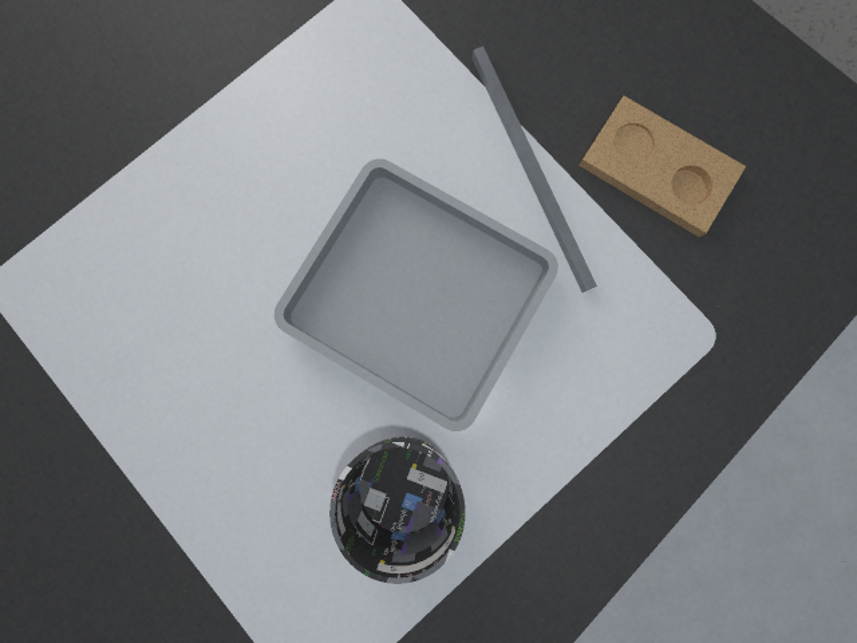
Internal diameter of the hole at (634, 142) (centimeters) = 3.2
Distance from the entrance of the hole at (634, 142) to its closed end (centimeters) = 0.3
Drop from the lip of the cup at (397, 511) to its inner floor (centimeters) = 5.6
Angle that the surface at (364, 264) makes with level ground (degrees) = 0
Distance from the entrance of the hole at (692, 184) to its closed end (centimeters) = 0.8
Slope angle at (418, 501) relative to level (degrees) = 0
